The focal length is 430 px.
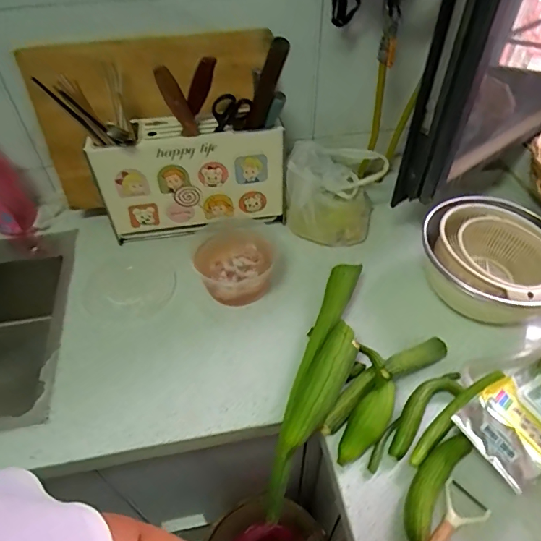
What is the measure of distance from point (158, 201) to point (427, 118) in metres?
0.51

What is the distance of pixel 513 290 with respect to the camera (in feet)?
2.18

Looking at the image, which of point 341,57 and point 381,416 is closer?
point 381,416

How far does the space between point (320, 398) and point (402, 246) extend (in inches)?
18.95

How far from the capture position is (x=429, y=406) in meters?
0.68

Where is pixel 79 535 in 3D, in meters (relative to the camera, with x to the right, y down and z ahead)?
(-0.121, 0.169, 0.271)

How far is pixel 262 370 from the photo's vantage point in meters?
0.71

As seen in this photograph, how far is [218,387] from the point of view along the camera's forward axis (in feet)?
2.29

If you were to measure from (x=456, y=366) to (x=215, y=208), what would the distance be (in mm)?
529

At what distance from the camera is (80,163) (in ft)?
2.74

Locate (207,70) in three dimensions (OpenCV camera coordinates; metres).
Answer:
(-0.105, -0.336, 0.716)

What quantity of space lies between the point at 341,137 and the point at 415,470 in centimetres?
72.4

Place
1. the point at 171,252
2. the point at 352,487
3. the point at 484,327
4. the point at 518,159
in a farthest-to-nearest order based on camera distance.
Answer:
1. the point at 518,159
2. the point at 171,252
3. the point at 484,327
4. the point at 352,487

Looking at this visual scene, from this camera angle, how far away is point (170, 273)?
0.83m

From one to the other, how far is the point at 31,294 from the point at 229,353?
1.714 feet

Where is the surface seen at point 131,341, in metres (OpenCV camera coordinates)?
(-0.250, 0.127, 0.768)

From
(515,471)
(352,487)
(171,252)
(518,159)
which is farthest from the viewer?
(518,159)

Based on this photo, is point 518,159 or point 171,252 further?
point 518,159

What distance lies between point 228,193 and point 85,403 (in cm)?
45.5

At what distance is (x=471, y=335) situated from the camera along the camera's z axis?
2.481 feet

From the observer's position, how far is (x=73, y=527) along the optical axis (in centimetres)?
27.2

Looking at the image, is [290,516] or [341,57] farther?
[290,516]

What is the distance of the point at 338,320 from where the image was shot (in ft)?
2.32
